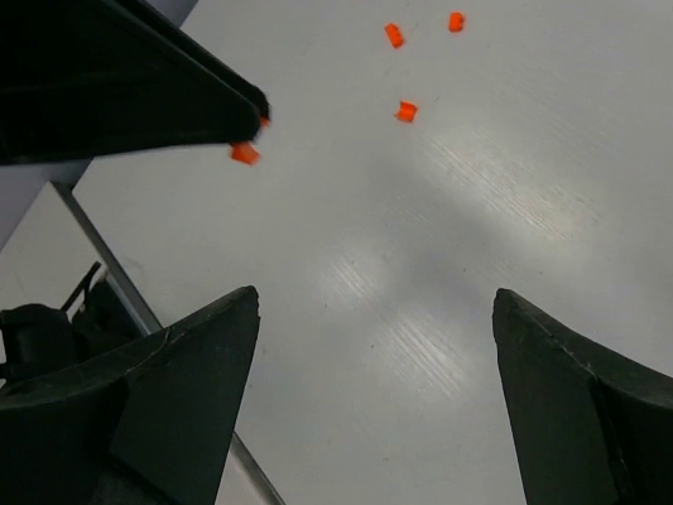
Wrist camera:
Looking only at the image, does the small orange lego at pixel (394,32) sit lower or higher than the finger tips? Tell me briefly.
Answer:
In the image, the small orange lego at pixel (394,32) appears higher than the finger tips.
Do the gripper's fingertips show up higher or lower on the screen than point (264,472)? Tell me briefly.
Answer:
In the photo, the gripper's fingertips appear higher than point (264,472).
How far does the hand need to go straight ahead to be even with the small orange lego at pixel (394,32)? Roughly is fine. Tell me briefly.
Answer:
Approx. 40 cm.
